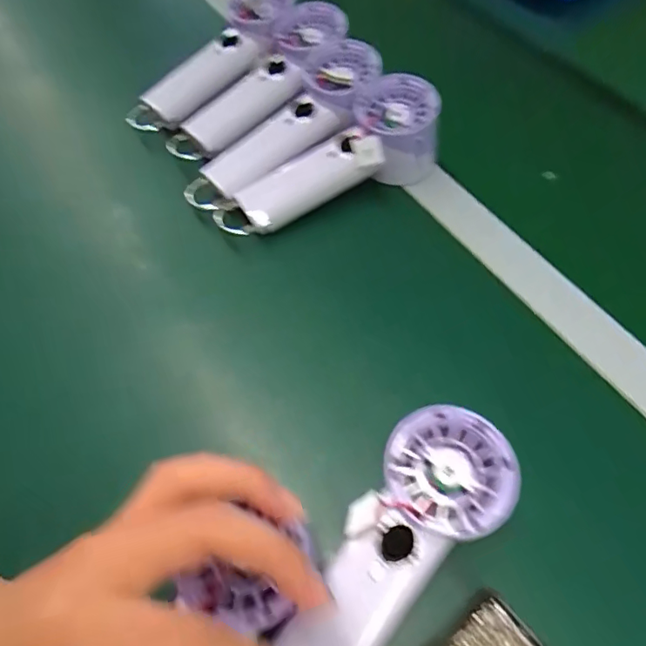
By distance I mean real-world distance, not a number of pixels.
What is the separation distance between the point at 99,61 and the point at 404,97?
1041 millimetres

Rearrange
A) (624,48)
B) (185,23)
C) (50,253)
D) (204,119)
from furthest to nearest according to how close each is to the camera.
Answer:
1. (50,253)
2. (185,23)
3. (624,48)
4. (204,119)

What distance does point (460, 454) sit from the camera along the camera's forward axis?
0.270 meters

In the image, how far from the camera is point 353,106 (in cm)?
40.4

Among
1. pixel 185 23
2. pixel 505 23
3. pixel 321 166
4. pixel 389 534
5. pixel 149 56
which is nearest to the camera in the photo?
pixel 389 534

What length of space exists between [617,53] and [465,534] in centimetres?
62.1

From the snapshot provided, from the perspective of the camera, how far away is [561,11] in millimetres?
538

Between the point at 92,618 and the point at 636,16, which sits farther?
the point at 636,16

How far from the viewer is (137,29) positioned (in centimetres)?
90.9

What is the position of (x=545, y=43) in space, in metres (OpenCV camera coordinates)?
(0.249, -0.312, 0.572)

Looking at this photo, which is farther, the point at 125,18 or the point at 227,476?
the point at 125,18

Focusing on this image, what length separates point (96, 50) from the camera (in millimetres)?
1109

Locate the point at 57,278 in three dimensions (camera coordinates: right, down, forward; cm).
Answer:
(-116.6, -19.7, 225.0)

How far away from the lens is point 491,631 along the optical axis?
25.9cm

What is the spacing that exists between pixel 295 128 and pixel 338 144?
0.040 m

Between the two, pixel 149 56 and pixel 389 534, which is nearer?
pixel 389 534

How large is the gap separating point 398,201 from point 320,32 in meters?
0.162

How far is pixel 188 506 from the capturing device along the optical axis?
0.190 meters

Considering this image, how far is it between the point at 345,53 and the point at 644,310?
348 mm

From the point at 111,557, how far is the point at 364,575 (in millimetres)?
134

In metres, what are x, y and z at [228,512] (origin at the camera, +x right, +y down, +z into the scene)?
(-0.035, 0.069, 0.188)

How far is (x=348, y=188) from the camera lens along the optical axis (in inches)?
16.27

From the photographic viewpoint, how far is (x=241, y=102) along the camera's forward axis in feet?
1.484
